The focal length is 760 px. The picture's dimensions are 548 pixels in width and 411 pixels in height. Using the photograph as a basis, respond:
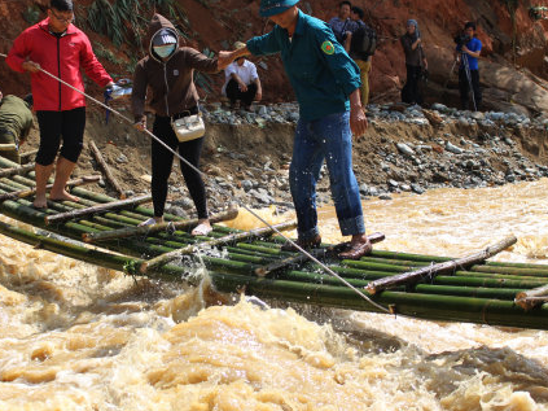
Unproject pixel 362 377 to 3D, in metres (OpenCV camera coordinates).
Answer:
(0.46, 0.90, 4.04)

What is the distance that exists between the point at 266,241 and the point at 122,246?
39.6 inches

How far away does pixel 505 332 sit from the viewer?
4.78 metres

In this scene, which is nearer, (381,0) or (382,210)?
(382,210)

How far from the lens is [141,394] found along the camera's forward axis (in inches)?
148

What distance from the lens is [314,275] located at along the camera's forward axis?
177 inches

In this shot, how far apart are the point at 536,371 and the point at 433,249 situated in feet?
9.51

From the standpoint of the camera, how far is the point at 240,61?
9.89 m

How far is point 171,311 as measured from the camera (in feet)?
16.0

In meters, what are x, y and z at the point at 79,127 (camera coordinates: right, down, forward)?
(-1.41, -0.57, 5.48)

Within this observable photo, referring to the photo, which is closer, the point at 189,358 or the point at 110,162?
the point at 189,358

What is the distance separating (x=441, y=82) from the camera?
12866mm

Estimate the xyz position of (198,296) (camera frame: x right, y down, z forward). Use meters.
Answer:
(-0.47, 0.57, 4.79)

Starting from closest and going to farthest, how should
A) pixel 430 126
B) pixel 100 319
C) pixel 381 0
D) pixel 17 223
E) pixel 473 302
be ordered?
pixel 473 302 < pixel 100 319 < pixel 17 223 < pixel 430 126 < pixel 381 0

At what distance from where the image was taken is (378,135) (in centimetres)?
1047

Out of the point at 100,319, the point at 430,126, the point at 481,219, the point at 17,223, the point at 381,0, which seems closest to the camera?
the point at 100,319

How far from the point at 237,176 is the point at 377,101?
3.92m

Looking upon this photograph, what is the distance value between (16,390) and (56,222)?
1.86 meters

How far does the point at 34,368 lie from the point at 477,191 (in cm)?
694

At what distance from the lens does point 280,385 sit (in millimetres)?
3822

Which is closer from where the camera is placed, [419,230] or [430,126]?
[419,230]

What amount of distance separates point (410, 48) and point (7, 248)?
285 inches

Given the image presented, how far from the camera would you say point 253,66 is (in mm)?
9943
